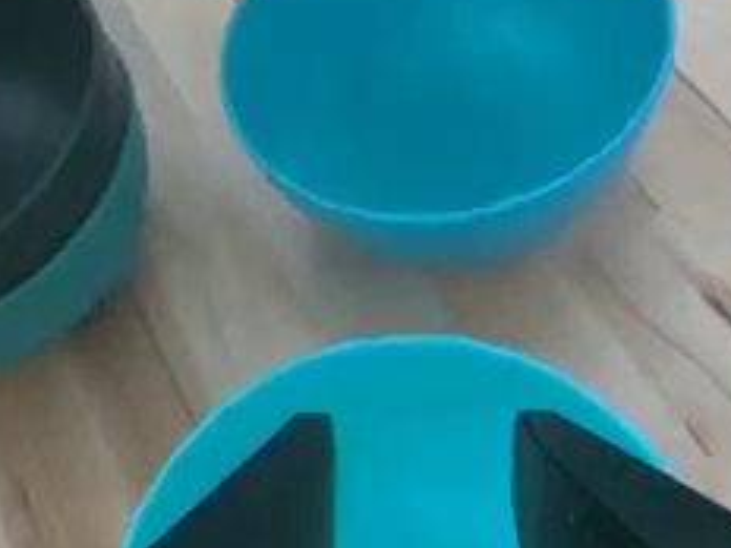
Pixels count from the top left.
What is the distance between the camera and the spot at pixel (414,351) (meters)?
roughly 0.284 meters
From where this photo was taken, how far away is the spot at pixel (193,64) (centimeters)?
roughly 45.6 centimeters
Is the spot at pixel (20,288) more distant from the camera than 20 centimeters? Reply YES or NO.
YES
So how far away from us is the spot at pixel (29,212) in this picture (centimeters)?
roughly 30.6 centimeters
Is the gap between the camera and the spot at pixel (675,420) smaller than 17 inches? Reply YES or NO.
YES
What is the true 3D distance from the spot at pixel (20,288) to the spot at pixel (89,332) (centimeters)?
roughly 7.4 centimeters
